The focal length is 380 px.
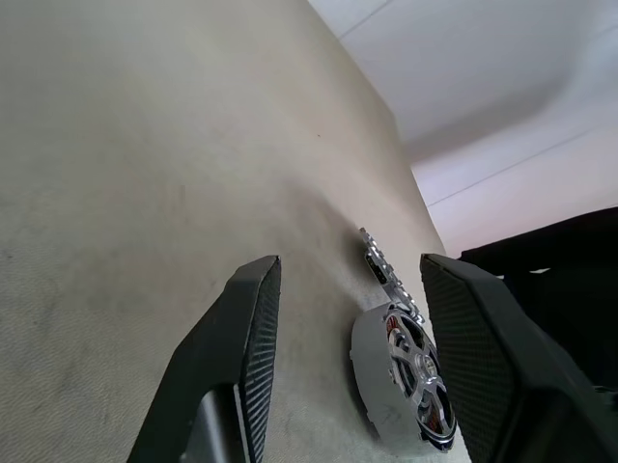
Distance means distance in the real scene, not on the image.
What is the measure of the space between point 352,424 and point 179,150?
0.553 ft

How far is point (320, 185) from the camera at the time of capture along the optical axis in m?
0.317

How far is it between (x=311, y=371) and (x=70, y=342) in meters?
0.119

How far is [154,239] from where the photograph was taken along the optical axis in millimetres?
144

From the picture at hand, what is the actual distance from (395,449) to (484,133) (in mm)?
881

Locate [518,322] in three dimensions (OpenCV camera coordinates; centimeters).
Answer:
(3.7, 1.6, 6.7)

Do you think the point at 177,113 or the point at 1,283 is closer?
the point at 1,283

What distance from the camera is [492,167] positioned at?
97.6 centimetres

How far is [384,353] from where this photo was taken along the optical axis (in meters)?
0.211

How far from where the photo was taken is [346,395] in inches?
8.32

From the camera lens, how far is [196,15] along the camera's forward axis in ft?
0.858

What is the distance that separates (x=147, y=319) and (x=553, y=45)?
1.005 m

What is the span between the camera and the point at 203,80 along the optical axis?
23.0cm

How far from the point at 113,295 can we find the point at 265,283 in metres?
0.060

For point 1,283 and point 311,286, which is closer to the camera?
point 1,283

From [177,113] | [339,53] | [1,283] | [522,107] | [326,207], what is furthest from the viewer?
[522,107]

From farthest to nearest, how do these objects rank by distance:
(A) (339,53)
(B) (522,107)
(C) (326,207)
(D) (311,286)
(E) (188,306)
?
(B) (522,107)
(A) (339,53)
(C) (326,207)
(D) (311,286)
(E) (188,306)

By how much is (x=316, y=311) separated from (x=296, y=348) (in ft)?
0.120

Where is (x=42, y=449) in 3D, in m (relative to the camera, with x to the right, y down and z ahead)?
(-0.062, 0.050, 0.088)

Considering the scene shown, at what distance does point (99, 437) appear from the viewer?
9.9 centimetres

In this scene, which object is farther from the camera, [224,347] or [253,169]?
[253,169]

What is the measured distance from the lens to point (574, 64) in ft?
2.720

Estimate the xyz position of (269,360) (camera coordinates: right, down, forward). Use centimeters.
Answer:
(-0.9, 2.9, 8.8)
